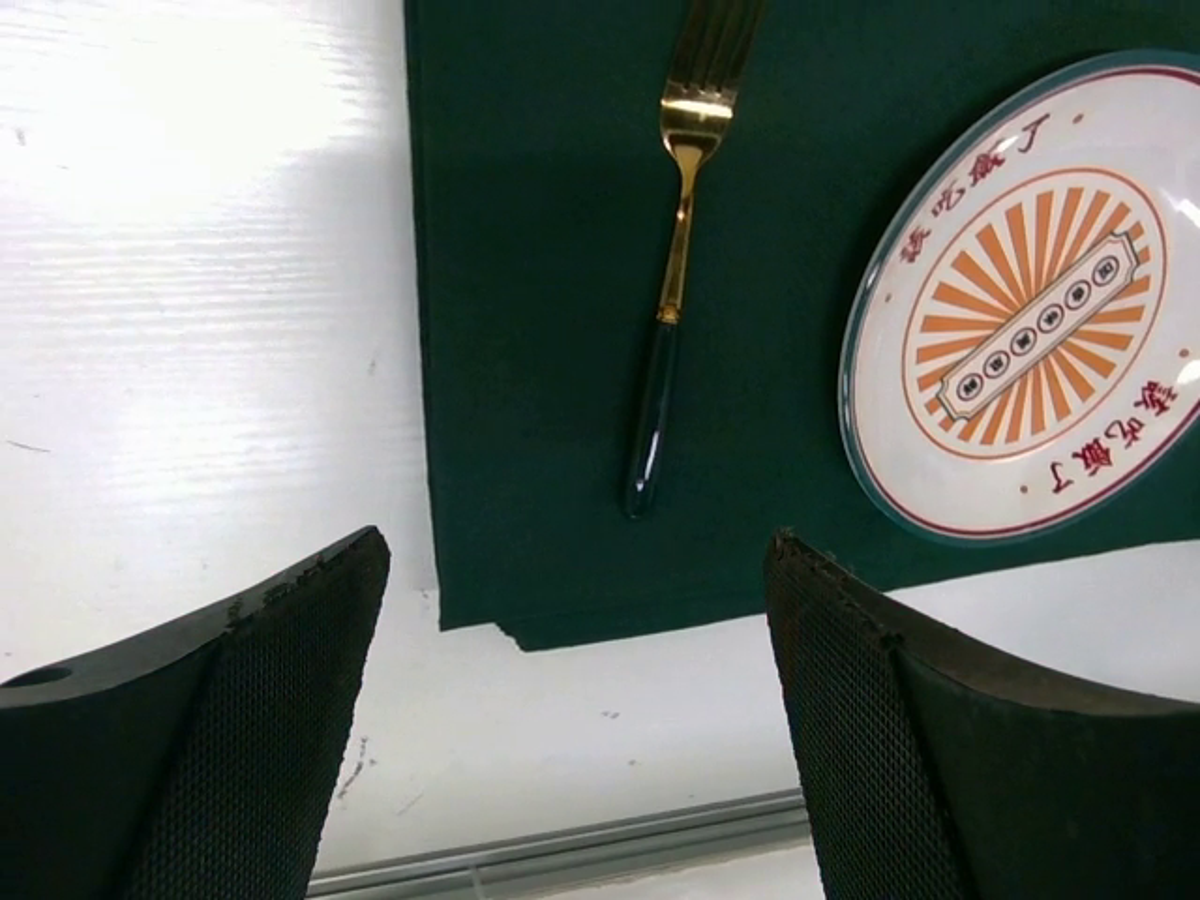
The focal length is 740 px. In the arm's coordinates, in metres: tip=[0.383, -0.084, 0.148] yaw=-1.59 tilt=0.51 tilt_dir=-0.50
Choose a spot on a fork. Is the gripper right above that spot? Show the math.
Fork: at (698, 102)
Spot straight below the gripper: (495, 358)
Error right in the image: about 0.068 m
Error up in the image: about 0.082 m
Image right, in the arm's axes = (cos(yaw), sin(yaw)) = (cos(-1.59), sin(-1.59)) = (-0.019, -1.000)
Image up, in the arm's axes = (-sin(yaw), cos(yaw)) = (1.000, -0.019)
Move = error right * image right + error up * image up = 0.068 * (-0.019, -1.000) + 0.082 * (1.000, -0.019) = (0.081, -0.070) m
Target = tip + move = (0.383, -0.084) + (0.081, -0.070) = (0.464, -0.154) m
Length of the move = sqrt(0.081^2 + (-0.070)^2) = 0.107 m
Lined up (within 0.02 m)? 0.107 >= 0.02, so no
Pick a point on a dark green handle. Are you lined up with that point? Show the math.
Dark green handle: at (660, 366)
Spot straight below the gripper: (495, 358)
Error right in the image: about 0.060 m
Error up in the image: about -0.007 m
Image right, in the arm's axes = (cos(yaw), sin(yaw)) = (cos(-1.59), sin(-1.59)) = (-0.019, -1.000)
Image up, in the arm's axes = (-sin(yaw), cos(yaw)) = (1.000, -0.019)
Move = error right * image right + error up * image up = 0.060 * (-0.019, -1.000) + (-0.007) * (1.000, -0.019) = (-0.008, -0.060) m
Target = tip + move = (0.383, -0.084) + (-0.008, -0.060) = (0.375, -0.144) m
Length of the move = sqrt((-0.008)^2 + (-0.060)^2) = 0.061 m
Lined up (within 0.02 m)? 0.061 >= 0.02, so no
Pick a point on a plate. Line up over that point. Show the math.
Plate: at (1022, 345)
Spot straight below the gripper: (495, 358)
Error right in the image: about 0.221 m
Error up in the image: about -0.009 m
Image right, in the arm's axes = (cos(yaw), sin(yaw)) = (cos(-1.59), sin(-1.59)) = (-0.019, -1.000)
Image up, in the arm's axes = (-sin(yaw), cos(yaw)) = (1.000, -0.019)
Move = error right * image right + error up * image up = 0.221 * (-0.019, -1.000) + (-0.009) * (1.000, -0.019) = (-0.013, -0.221) m
Target = tip + move = (0.383, -0.084) + (-0.013, -0.221) = (0.370, -0.305) m
Length of the move = sqrt((-0.013)^2 + (-0.221)^2) = 0.221 m
Lined up before the move (within 0.02 m)? 0.221 >= 0.02, so no
